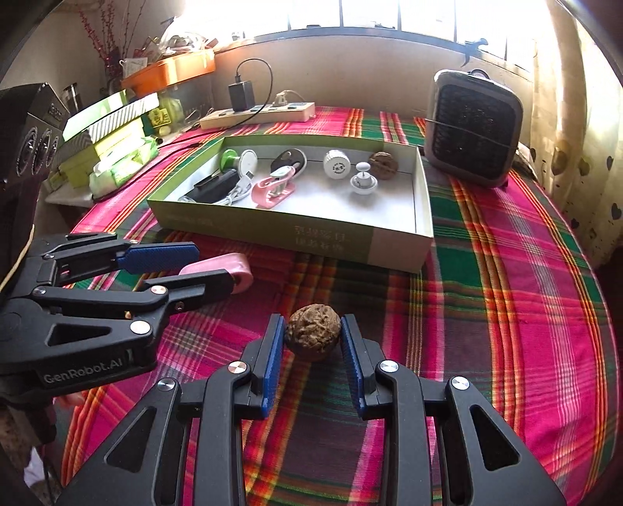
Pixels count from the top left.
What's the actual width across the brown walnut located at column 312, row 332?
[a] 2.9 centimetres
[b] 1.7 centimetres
a
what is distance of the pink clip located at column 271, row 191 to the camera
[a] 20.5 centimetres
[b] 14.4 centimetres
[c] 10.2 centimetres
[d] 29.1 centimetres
a
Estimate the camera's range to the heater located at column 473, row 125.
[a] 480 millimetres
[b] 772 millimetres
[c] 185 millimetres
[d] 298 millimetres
c
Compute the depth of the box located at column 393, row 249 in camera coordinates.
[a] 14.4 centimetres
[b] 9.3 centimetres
a
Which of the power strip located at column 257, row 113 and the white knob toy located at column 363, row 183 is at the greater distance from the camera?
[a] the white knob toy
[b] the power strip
b
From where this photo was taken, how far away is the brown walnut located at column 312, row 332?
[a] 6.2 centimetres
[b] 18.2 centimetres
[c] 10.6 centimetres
c
